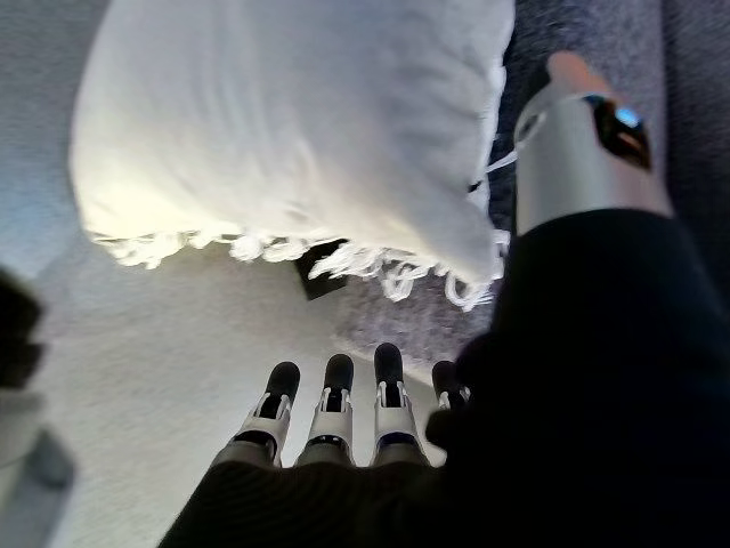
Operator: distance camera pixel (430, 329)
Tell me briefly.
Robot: About 23.2cm.
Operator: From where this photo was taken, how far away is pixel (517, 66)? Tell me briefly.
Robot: Around 23.2cm.
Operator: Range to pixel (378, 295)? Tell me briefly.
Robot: Estimated at 26.0cm.
